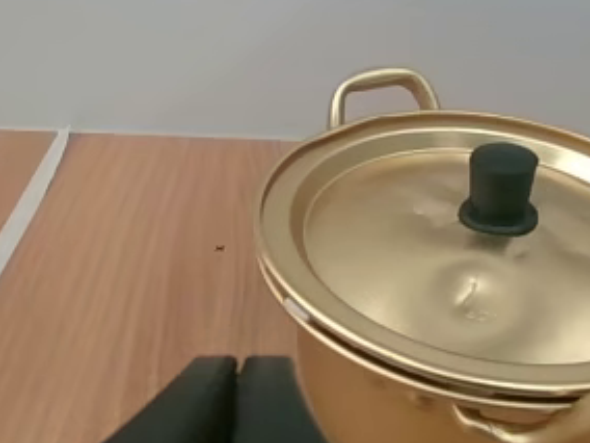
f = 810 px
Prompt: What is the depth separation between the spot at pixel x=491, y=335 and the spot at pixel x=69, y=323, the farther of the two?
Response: Roughly 0.109 m.

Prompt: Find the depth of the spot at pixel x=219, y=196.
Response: Roughly 0.441 m.

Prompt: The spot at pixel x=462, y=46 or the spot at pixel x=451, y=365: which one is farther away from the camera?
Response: The spot at pixel x=462, y=46.

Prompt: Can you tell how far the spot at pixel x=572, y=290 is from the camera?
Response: Roughly 0.257 m.

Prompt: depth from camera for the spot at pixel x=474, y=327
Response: Roughly 0.245 m.

